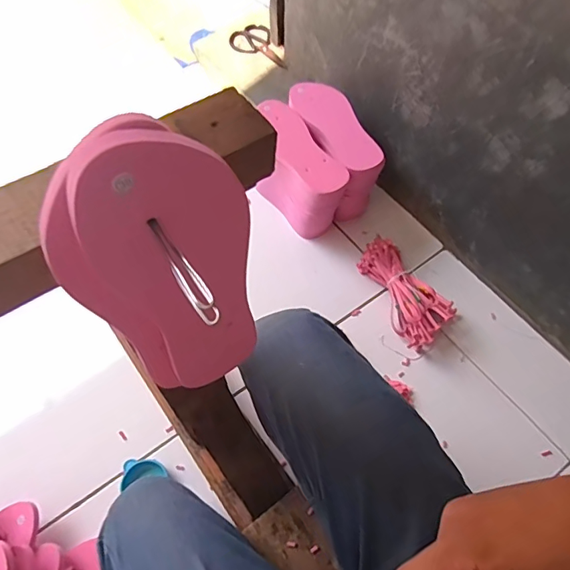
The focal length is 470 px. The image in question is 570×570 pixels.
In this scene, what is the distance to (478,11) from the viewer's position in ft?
2.06

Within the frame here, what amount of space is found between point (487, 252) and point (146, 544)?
2.256 feet

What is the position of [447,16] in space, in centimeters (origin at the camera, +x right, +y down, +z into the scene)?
(23.0, -37.9, 66.7)

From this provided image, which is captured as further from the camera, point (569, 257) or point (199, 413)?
point (569, 257)

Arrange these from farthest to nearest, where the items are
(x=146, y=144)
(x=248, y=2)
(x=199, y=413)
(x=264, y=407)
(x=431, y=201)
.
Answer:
(x=248, y=2) > (x=431, y=201) > (x=199, y=413) > (x=264, y=407) > (x=146, y=144)

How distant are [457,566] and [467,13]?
665mm

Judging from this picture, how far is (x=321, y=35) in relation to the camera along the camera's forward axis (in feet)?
2.97

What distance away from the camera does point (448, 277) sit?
34.71 inches

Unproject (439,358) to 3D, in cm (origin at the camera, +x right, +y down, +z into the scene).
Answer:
(26.4, 12.6, 80.8)

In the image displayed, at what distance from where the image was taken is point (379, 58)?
816mm

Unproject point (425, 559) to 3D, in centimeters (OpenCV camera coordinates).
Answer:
(7.9, 15.4, 26.5)

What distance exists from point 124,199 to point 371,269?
67.1 centimetres

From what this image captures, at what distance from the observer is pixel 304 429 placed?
45.5cm

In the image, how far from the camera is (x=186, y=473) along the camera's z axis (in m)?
0.73

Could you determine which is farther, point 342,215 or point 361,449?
point 342,215

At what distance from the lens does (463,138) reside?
2.476ft

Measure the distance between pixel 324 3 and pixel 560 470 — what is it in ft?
2.87

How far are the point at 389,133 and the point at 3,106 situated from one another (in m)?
2.25

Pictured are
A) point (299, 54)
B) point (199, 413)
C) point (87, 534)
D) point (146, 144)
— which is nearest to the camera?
point (146, 144)

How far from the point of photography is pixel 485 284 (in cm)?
87.1

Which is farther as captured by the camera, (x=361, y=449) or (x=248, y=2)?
(x=248, y=2)

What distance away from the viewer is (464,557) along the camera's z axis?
255 mm

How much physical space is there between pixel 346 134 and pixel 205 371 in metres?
0.59
